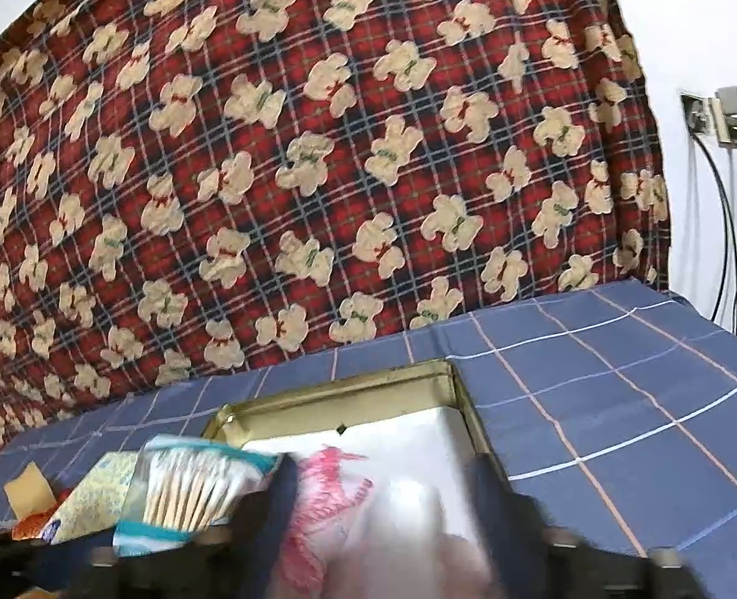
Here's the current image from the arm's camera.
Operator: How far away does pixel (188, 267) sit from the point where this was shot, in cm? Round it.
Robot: 45 cm.
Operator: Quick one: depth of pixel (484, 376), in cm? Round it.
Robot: 34 cm.
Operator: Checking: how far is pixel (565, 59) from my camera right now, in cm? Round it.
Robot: 40 cm.
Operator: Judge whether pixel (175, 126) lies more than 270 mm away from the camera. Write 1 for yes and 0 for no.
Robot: 1
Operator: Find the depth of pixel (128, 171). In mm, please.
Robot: 392 mm.
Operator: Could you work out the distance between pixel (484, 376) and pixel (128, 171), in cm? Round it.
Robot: 47 cm.
